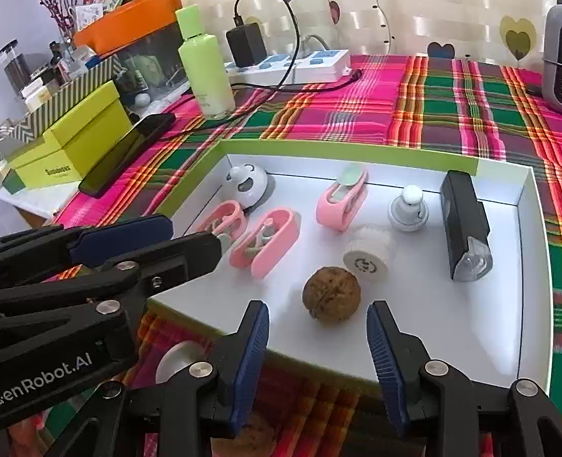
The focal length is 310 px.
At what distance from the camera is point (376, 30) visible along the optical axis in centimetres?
41.3

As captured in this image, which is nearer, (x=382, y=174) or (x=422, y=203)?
(x=422, y=203)

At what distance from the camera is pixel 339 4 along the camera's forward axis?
0.405 metres

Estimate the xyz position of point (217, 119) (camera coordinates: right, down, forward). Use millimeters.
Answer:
(-82, -138, 375)

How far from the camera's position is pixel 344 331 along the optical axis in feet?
0.496

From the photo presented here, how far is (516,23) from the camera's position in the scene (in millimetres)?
291

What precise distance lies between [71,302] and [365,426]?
0.128m

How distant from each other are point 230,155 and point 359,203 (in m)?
0.121

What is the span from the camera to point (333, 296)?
0.470 feet

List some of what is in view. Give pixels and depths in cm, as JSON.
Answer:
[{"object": "walnut", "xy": [330, 293], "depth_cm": 14.4}]

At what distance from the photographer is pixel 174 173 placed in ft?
1.014

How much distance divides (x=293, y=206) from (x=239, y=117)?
192mm

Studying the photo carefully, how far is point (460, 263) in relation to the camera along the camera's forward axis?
137 millimetres

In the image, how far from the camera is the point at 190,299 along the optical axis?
0.192 metres

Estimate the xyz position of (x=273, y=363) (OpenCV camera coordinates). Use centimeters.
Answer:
(-0.4, 6.3, 13.7)

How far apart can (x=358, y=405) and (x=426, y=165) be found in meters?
0.149

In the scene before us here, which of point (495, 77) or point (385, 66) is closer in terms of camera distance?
point (495, 77)

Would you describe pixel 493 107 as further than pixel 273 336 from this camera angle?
Yes
